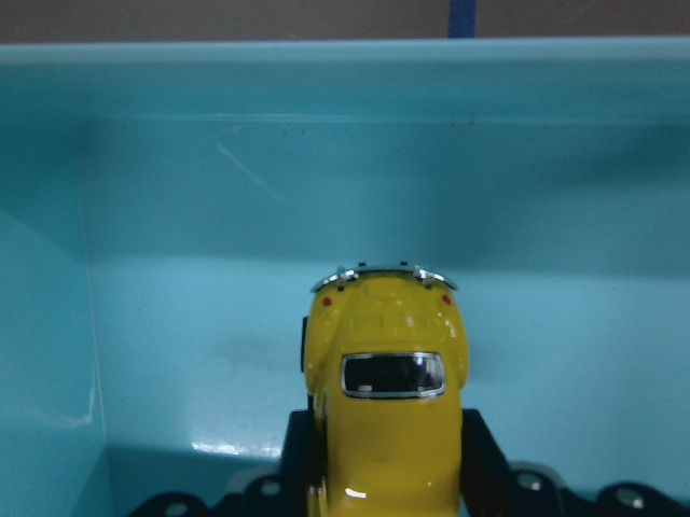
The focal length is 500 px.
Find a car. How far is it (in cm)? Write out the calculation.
Pixel: (386, 355)
Opposite edges: (307, 389), (459, 389)
Size in the image = 459 - 307 = 152 px
Real size ≈ 4.3 cm
Depth = focal length · real size / size in the image = 500 · 4.3 / 152 = 14.1 cm
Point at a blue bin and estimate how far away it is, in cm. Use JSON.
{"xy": [185, 183], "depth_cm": 21.7}
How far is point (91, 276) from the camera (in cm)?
23.1
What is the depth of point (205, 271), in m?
0.22
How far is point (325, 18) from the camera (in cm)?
19.8
